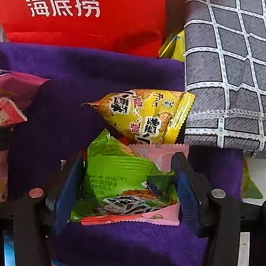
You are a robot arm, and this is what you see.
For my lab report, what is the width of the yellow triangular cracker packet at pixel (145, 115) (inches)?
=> roughly 1.8 inches
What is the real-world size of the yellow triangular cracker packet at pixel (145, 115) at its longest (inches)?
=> roughly 2.8 inches
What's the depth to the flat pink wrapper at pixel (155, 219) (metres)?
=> roughly 0.144 metres
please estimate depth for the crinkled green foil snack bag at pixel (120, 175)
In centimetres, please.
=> roughly 9.7 centimetres
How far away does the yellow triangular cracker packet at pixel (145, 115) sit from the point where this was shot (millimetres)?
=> roughly 159 millimetres
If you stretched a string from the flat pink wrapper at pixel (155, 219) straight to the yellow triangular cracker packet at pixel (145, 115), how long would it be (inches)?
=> roughly 3.6 inches
